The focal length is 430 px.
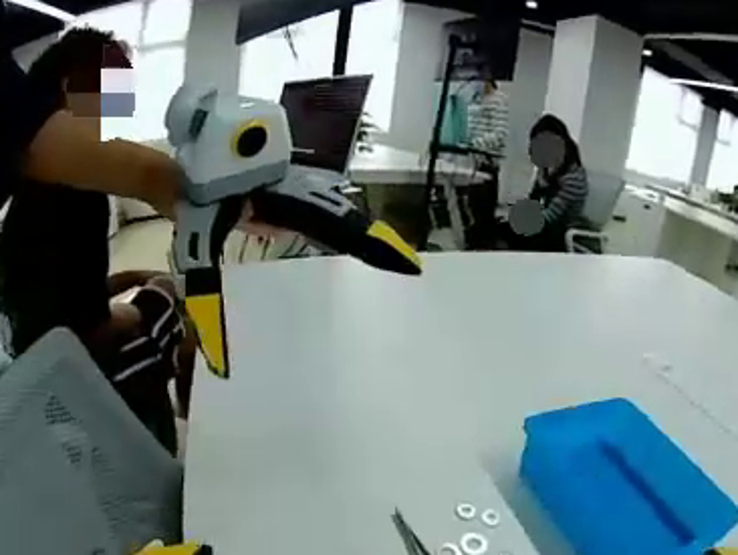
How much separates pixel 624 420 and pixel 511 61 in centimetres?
178.3

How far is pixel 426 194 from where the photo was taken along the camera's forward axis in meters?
2.081

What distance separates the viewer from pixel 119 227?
13.349ft

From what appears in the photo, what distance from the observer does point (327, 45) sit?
4031 mm

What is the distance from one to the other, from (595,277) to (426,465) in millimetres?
694

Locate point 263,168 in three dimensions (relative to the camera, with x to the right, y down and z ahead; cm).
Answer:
(-7.2, -7.3, 27.2)

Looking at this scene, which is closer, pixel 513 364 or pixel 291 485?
pixel 291 485

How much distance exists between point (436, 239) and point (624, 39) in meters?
3.320

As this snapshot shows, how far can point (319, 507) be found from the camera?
292mm

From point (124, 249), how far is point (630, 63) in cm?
530.6

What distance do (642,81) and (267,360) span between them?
5733 mm

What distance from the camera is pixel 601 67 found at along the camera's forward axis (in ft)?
11.596

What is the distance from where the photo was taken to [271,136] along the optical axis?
26.6cm

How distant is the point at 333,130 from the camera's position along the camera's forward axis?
2.991 feet

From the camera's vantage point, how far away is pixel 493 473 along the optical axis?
0.323m

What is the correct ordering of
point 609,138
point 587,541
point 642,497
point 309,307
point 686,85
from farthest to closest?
point 686,85
point 609,138
point 309,307
point 642,497
point 587,541

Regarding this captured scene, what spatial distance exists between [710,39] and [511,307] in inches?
173.22

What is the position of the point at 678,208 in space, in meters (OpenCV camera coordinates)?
(2.348, -0.666, 2.675)

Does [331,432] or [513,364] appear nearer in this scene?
[331,432]

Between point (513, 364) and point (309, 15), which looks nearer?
point (513, 364)

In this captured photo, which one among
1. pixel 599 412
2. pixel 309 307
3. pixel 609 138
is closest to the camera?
pixel 599 412

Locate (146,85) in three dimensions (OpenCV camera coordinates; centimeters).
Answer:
(-245.2, -212.2, 377.8)

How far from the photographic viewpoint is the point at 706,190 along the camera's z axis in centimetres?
418.8
